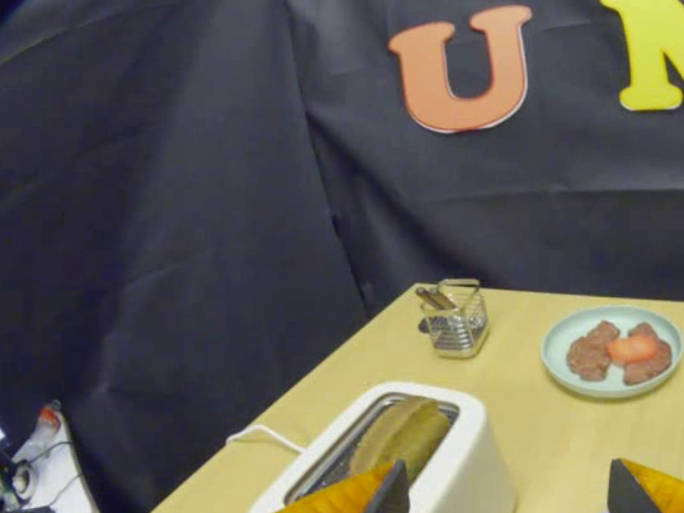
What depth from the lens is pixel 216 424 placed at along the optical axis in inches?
35.75

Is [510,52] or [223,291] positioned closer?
[510,52]

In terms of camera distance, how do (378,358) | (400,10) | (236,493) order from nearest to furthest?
(236,493) < (378,358) < (400,10)

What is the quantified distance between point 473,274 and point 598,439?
1.898ft

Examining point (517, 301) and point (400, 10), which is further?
point (400, 10)

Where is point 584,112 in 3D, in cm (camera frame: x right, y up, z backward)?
(40.5, 31.6, -60.4)

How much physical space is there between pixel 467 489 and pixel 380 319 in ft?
1.88

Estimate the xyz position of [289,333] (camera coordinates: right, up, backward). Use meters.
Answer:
(-0.140, -0.210, -1.013)

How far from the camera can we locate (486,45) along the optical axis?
681 mm

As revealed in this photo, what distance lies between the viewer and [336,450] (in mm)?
277

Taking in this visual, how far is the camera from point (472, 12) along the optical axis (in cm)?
67.3

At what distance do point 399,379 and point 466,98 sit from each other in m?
0.62

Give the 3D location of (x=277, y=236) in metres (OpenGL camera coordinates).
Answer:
(-0.160, 0.054, -0.978)

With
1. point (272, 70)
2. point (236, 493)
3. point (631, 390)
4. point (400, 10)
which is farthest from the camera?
point (272, 70)

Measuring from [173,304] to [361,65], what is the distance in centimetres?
71.7

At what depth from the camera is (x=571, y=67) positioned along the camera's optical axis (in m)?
0.59

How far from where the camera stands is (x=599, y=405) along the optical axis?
37.7 centimetres

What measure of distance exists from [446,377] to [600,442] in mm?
247

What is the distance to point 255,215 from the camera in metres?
0.94

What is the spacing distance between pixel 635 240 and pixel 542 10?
560 mm

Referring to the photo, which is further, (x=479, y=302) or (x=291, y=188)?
(x=291, y=188)

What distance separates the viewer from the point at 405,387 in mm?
323

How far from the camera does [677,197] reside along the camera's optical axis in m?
0.53
